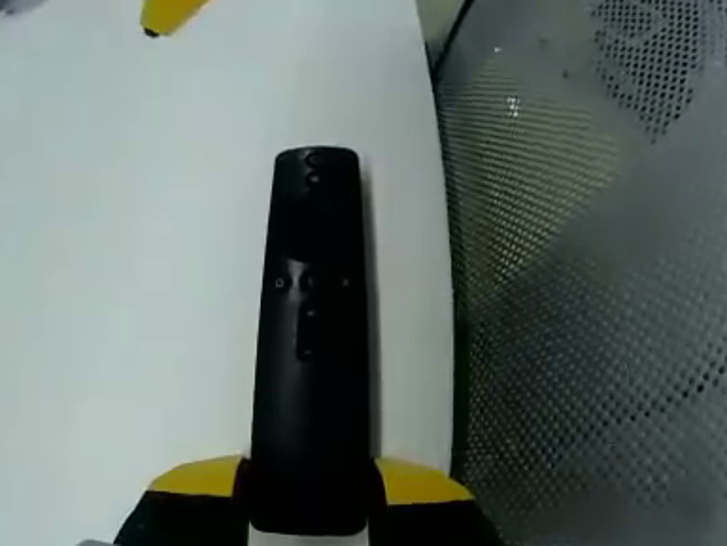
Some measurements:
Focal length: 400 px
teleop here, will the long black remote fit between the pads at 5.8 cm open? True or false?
True.

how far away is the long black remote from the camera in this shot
The camera is 10.3 cm from the long black remote.

